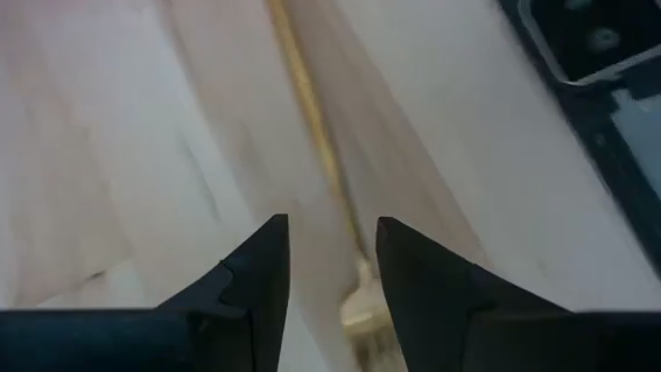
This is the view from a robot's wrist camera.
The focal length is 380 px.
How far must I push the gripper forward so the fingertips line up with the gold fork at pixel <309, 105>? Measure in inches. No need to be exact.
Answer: roughly 2 in
